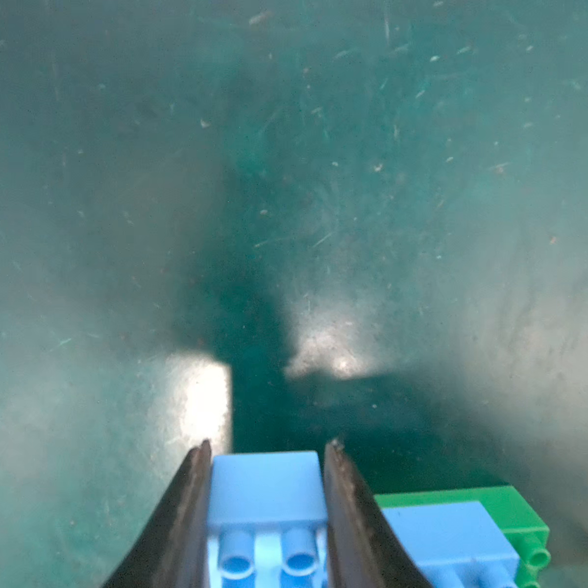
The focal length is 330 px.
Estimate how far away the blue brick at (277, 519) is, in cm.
8.0
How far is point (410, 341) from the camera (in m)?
0.123
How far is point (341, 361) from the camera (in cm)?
12.4
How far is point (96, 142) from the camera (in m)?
0.098
